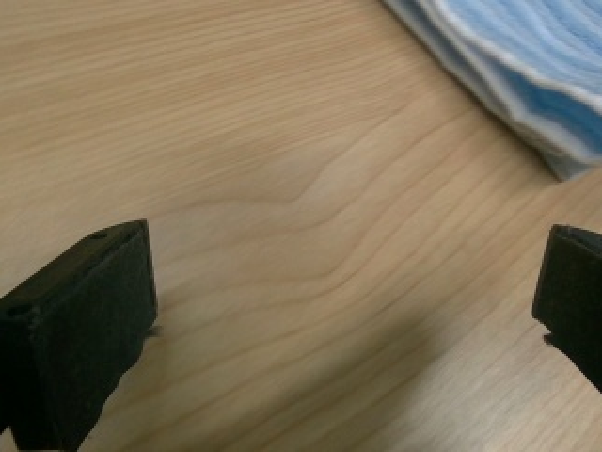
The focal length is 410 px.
viewer distance to the towel located at (567, 85) - 13.5 centimetres
point (322, 96)–point (458, 428) distance - 11.1 centimetres
dist the towel located at (567, 85) to point (360, 95) - 6.9 centimetres
point (241, 277) depth (from camera) - 11.3 centimetres
more distant of point (360, 95) / point (322, 302) - point (360, 95)
point (283, 161) camera range - 13.0 centimetres
